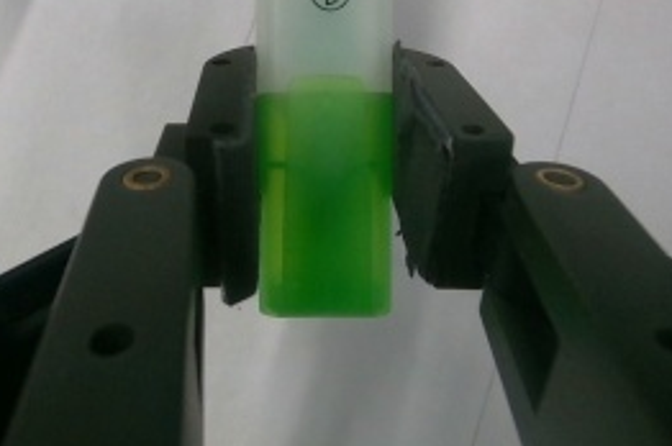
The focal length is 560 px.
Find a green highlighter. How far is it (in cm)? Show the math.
Location: (324, 98)
Edges: (256, 79), (389, 79)
Span in the image = 389 - 256 = 133 px
Real span ≈ 2.2 cm
Distance from the camera = focal length × real span / span in the image = 560 × 2.2 / 133 = 9.3 cm
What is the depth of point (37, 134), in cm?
17.1
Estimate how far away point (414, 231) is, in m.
0.089
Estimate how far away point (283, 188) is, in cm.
9.0
